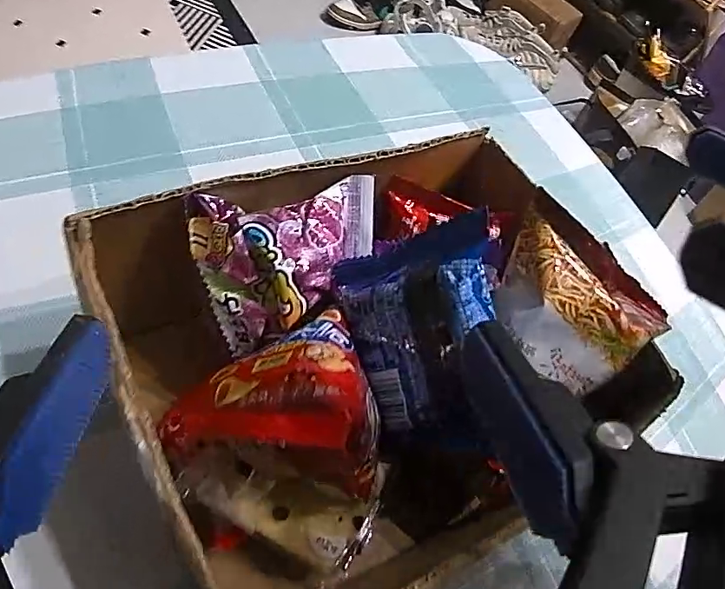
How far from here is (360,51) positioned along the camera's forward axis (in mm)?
427

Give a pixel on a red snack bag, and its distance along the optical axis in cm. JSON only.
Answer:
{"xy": [284, 400], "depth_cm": 15.4}

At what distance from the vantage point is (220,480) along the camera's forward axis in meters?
0.18

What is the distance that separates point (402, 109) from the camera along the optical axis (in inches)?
15.78

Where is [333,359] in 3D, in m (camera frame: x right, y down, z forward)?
(-0.008, 0.019, 0.160)

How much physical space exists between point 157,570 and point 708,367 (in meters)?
0.40

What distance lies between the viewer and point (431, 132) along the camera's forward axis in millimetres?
396

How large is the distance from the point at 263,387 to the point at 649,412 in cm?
16.0

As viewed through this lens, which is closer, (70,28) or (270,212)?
(270,212)

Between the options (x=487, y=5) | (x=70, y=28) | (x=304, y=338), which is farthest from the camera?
(x=487, y=5)

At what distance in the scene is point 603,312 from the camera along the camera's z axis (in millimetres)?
181

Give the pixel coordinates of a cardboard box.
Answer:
(126, 330)

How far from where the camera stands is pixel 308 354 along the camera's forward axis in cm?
16.0

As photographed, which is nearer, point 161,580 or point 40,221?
point 161,580

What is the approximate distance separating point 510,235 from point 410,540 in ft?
0.49

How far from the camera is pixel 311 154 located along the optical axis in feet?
1.14

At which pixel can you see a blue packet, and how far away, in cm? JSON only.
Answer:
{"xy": [405, 330], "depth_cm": 17.1}

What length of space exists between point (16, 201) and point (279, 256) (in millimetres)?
187

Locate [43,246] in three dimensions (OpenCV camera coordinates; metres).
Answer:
(-0.173, -0.020, 0.254)

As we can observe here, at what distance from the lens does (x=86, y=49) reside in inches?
36.51
